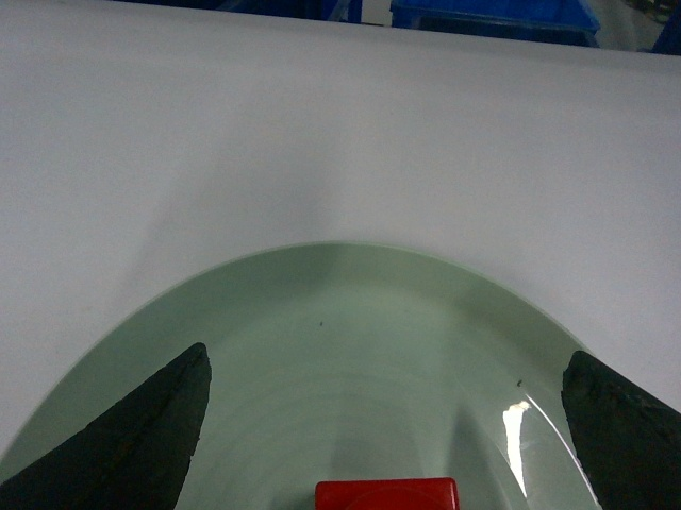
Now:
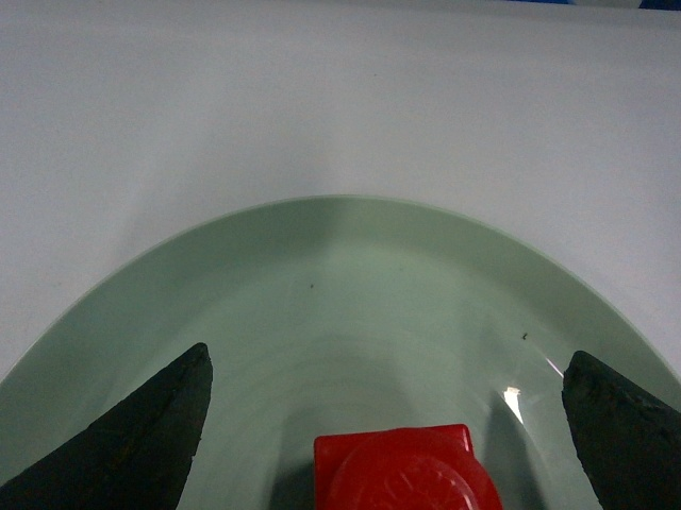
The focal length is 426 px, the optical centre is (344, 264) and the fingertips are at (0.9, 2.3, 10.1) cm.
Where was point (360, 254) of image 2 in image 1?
[361, 297]
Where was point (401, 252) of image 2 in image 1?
[401, 296]
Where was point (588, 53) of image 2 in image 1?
[601, 98]
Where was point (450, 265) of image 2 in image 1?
[448, 310]
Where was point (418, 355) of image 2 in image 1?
[415, 397]
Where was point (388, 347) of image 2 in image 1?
[386, 388]
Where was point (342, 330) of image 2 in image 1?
[343, 370]
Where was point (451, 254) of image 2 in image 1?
[449, 300]
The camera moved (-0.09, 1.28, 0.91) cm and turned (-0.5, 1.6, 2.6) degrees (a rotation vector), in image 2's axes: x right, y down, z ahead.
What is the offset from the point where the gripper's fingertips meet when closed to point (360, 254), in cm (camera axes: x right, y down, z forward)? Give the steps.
Same point in image 1: (361, 297)
Lens distortion: small
Without the rotation = (361, 297) rotated by (0.5, -1.6, -2.6) degrees = (350, 293)
Shift in y = 293 - 254 = 39 px
Pixels from centre = 293 - 264 = 29 px
Depth = (focal length * move down - pixels from centre * move ahead) / shift = (426 * 1.28 - 29 * 0.91) / 39 = (545.28 - 26.39) / 39 = 518.89 / 39 = 13.3 cm
Right of the camera = (x - centre x) * depth / focal length = (360 - 344) * 13.3 / 426 = 0.5 cm
Down from the camera = (y - centre y) * depth / focal length = (254 - 264) * 13.3 / 426 = -0.3 cm
From the fingertips = (right, down, depth) - fingertips = (0.5, -0.3, 13.3) - (0.9, 2.3, 10.1) = (-0.4, -2.6, 3.2) cm
Would the fingertips close on that exact spot? no
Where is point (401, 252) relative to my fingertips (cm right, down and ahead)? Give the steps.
Same point in image 1: (401, 296)
Lens distortion: small
Without the rotation = (401, 296) rotated by (0.5, -1.6, -2.6) degrees = (390, 290)
Shift in y = 290 - 252 = 38 px
Pixels from centre = 290 - 264 = 26 px
Depth = (focal length * move down - pixels from centre * move ahead) / shift = (426 * 1.28 - 26 * 0.91) / 38 = (545.28 - 23.66) / 38 = 521.62 / 38 = 13.7 cm
Right of the camera = (x - centre x) * depth / focal length = (401 - 344) * 13.7 / 426 = 1.8 cm
Down from the camera = (y - centre y) * depth / focal length = (252 - 264) * 13.7 / 426 = -0.4 cm
From the fingertips = (right, down, depth) - fingertips = (1.8, -0.4, 13.7) - (0.9, 2.3, 10.1) = (0.9, -2.7, 3.6) cm
Would the fingertips close on that exact spot? no
